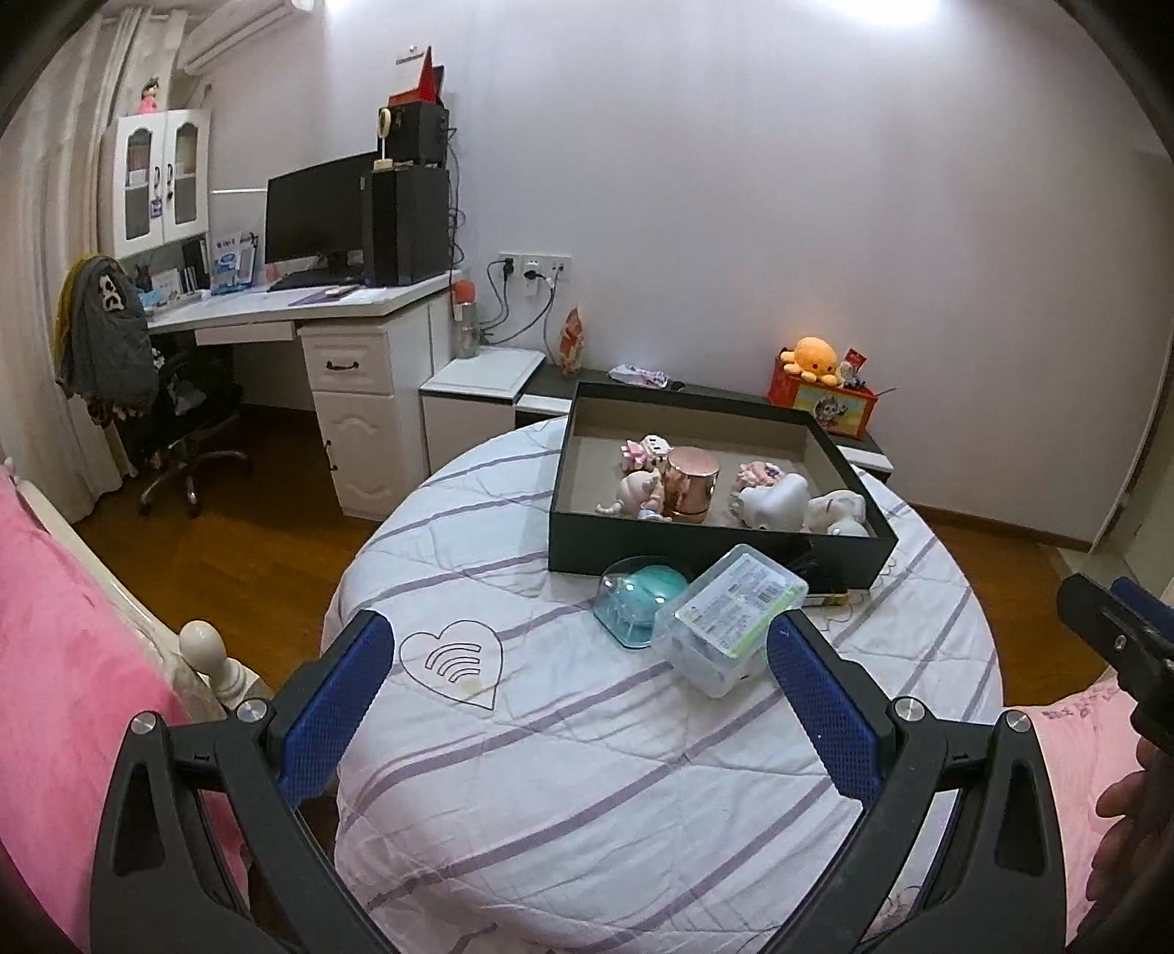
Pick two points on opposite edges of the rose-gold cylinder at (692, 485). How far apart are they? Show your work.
True size ≈ 4.6 cm
Endpoints: (662, 477), (714, 491)
Apparent size = √((714 - 662)² + (491 - 477)²) = 54 px
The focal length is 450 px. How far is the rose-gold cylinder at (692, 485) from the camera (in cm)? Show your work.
Depth = focal length · true size / apparent size = 450 · 4.6 / 54 = 38.3 cm
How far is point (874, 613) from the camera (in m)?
0.300
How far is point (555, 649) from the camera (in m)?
0.272
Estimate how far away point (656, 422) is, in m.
0.505
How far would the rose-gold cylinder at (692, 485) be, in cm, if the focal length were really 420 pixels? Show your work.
Depth = focal length · true size / apparent size = 420 · 4.6 / 54 = 35.8 cm
